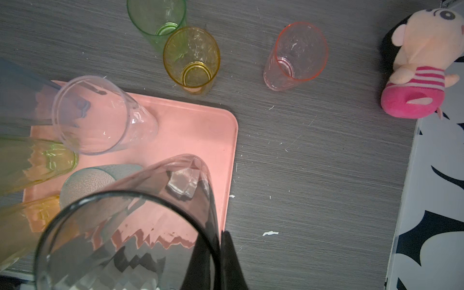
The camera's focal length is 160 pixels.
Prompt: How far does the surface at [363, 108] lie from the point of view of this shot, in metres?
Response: 0.350 m.

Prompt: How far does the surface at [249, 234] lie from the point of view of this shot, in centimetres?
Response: 34.2 cm.

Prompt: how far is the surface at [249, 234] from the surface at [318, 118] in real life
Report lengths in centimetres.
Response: 27.2 cm.

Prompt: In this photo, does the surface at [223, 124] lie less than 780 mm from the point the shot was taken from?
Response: Yes.

